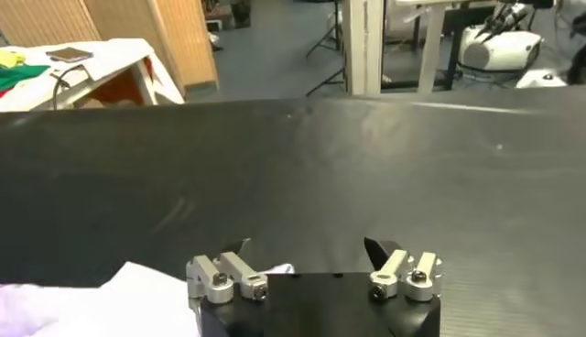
The surface at (428, 146) — depth? A rough figure will do. Spell it out. Thirty-eight centimetres
Which is farther from the spot the photo was taken from, the surface at (59, 121) or the surface at (417, 190)? The surface at (59, 121)
When you look at this picture and think about how far things are from the camera, which would you say is nearer, the surface at (115, 24) or the surface at (569, 191)? The surface at (569, 191)
Tell me how far into the scene the surface at (495, 24) sits, measured from the camera. A rough figure will do. Spell it out. One hundred sixty-eight centimetres
Compute the depth of the surface at (508, 159) in camera coordinates. A rough figure will do. Spell it out. Thirty-five centimetres
What's the distance between the surface at (495, 24) and the surface at (428, 146)? A rough figure will do. Spell it out. One hundred eighty-one centimetres
how far apart the surface at (417, 190) and the surface at (115, 24)
A rough figure will do. Spell it out. Two hundred thirty-four centimetres
